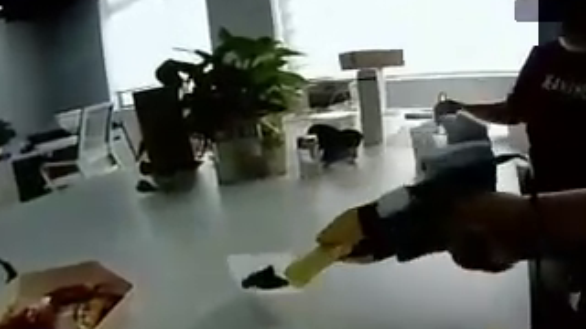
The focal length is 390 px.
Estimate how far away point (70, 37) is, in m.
4.072
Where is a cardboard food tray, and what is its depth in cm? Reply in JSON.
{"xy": [22, 291], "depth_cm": 40.0}
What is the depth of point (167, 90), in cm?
103.7
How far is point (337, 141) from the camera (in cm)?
88.1
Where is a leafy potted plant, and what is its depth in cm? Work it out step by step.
Location: (238, 90)
Edges: (196, 135), (296, 73)
Size in the image = √((296 - 196)² + (135 - 73)²) = 118 px
Actual size ≈ 29.0 cm
Distance = focal length · actual size / size in the image = 390 · 29.0 / 118 = 95.8 cm
